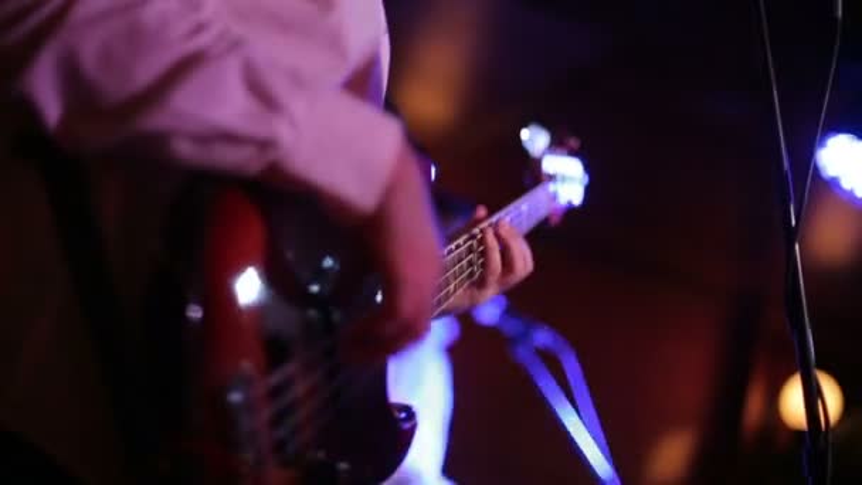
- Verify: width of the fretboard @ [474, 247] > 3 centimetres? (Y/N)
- Y
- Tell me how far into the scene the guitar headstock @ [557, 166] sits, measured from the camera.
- 310.1 centimetres
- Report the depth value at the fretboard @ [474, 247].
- 251.1 centimetres
